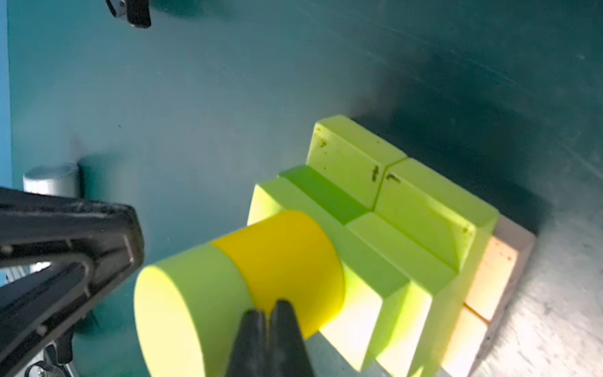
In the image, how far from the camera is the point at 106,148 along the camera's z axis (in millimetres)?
373

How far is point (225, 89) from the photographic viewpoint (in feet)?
0.790

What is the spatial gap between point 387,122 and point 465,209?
49 millimetres

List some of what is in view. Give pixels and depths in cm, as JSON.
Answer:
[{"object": "cylinders", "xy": [239, 280], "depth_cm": 11.0}]

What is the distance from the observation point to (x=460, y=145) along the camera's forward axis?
6.31 inches

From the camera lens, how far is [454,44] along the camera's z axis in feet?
0.496

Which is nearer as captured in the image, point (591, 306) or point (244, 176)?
point (591, 306)

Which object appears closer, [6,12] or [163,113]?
[163,113]

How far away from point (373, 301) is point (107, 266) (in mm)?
69

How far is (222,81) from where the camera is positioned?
0.242 m

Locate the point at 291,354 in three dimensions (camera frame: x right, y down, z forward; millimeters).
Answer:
(-2, 25, 86)

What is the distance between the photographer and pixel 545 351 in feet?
0.532

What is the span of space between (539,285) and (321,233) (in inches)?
2.83

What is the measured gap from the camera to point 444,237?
14.0cm

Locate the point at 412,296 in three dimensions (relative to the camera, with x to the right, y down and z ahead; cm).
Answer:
(2.8, 2.5, 13.5)

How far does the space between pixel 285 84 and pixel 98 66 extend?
8.67 inches

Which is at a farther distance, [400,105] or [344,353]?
[400,105]

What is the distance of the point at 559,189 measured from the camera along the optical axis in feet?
0.473
